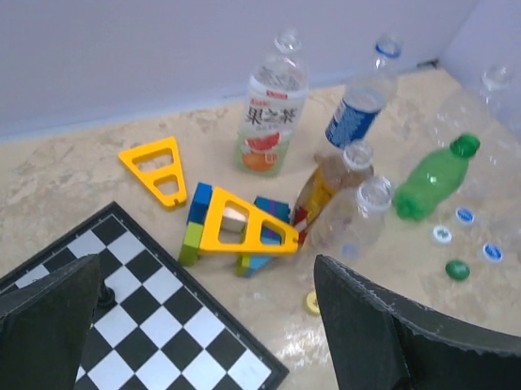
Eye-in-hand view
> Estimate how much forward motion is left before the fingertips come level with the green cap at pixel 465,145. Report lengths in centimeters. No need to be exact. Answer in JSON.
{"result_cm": 28}
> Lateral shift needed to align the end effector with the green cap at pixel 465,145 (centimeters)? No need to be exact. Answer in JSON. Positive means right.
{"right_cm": 31}
